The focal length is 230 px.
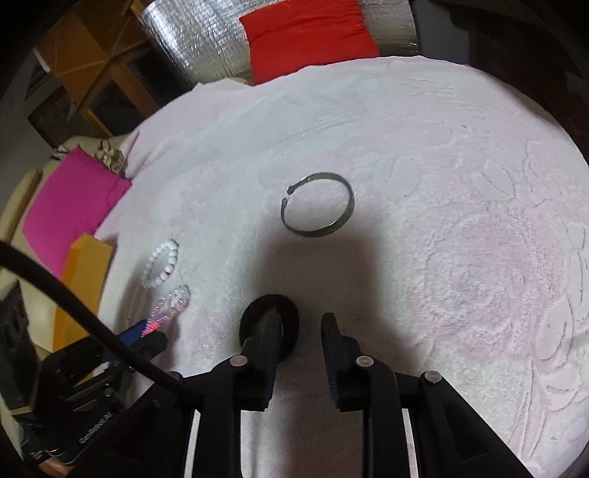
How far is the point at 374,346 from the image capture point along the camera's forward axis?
0.397 ft

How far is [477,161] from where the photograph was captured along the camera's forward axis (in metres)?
0.149

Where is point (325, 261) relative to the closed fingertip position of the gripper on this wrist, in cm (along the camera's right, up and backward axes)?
(1.8, 3.5, -2.8)

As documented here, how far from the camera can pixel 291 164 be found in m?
0.217

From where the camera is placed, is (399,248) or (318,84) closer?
(399,248)

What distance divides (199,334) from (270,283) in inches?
2.95

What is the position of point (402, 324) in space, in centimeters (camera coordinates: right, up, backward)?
(6.2, -3.9, -12.1)

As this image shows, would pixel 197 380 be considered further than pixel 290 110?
No

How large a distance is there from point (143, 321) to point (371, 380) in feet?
0.605

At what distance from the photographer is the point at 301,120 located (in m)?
0.261

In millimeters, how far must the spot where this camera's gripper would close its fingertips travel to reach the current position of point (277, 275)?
46

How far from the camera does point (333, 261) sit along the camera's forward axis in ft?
0.510

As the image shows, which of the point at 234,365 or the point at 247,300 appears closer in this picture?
the point at 234,365

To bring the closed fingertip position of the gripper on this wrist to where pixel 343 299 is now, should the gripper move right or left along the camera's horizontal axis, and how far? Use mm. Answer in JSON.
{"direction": "right", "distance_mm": 28}

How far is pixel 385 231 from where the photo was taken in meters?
0.152

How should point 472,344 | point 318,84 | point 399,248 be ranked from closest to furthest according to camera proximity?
point 472,344 < point 399,248 < point 318,84

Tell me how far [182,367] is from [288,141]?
26.2 cm

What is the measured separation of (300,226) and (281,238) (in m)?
0.018

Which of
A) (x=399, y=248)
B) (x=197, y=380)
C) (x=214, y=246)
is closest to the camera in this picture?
(x=197, y=380)

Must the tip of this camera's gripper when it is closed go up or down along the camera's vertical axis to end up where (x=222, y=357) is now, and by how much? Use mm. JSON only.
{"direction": "down", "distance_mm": 36}

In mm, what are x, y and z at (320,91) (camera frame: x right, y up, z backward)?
(38, 277, -299)

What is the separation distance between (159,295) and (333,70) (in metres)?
0.512

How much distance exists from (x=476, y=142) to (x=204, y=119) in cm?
55.6

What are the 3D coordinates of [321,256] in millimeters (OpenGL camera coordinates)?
(17, 1, -160)

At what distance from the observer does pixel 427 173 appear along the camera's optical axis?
16.2 cm

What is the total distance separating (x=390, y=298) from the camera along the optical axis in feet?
0.429

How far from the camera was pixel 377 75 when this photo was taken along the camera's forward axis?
0.286m
